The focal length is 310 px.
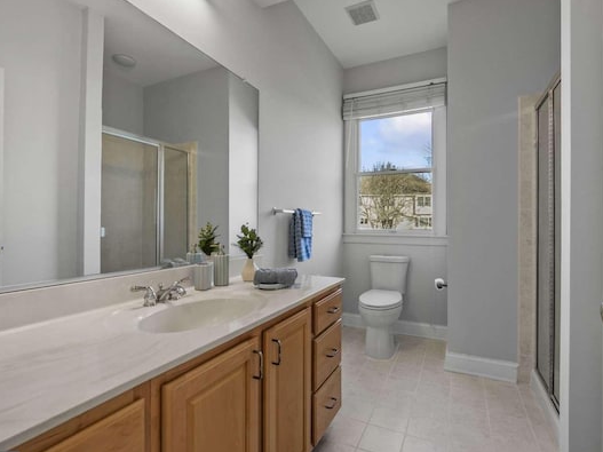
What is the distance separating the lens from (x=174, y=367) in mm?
721

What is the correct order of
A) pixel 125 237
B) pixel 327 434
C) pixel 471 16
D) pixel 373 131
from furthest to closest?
pixel 373 131
pixel 471 16
pixel 327 434
pixel 125 237

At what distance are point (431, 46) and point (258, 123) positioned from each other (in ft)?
6.75

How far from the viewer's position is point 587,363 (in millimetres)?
1038

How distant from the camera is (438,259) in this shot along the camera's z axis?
2931 mm

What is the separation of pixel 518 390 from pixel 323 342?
5.25 feet

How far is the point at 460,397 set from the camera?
6.48 ft

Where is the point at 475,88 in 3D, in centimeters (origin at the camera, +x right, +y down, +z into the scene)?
(130, -102, 231)

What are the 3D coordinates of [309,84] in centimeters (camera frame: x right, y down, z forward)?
(7, -120, 265)

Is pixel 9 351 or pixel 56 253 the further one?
pixel 56 253

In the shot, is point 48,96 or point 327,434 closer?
point 48,96

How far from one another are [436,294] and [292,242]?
1600mm

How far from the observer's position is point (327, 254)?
2.98 meters

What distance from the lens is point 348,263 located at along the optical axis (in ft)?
10.9

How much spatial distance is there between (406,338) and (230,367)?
254 centimetres

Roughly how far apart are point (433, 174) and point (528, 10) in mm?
1355

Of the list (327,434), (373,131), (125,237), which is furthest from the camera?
(373,131)

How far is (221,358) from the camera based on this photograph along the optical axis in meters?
0.86

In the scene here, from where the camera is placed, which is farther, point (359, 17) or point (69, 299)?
point (359, 17)

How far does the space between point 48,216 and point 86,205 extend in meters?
0.12

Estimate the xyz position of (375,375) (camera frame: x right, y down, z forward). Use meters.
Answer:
(0.55, 1.10, 2.25)

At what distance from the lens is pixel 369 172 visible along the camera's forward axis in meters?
3.32

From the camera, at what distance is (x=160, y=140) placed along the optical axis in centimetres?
140
